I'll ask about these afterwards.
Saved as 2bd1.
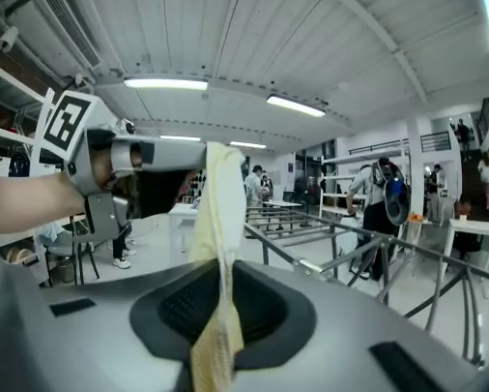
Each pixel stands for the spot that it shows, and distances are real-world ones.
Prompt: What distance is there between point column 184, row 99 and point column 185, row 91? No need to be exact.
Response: approximately 0.3 m

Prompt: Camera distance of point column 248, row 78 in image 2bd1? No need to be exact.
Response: approximately 2.0 m

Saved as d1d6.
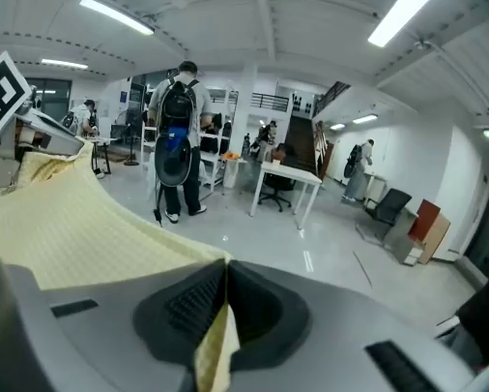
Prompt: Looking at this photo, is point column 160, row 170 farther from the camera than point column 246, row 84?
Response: no

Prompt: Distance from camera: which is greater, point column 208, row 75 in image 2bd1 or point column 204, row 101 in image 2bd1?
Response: point column 204, row 101 in image 2bd1

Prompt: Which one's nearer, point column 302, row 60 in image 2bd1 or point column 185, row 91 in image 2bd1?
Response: point column 302, row 60 in image 2bd1

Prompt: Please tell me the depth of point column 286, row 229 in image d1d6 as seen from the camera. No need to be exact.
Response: approximately 2.0 m

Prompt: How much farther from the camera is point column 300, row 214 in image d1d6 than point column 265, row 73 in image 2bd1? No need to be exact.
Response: 0.7 m

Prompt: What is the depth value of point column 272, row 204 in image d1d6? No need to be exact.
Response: approximately 2.7 m

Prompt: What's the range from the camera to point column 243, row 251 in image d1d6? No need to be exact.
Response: approximately 1.4 m

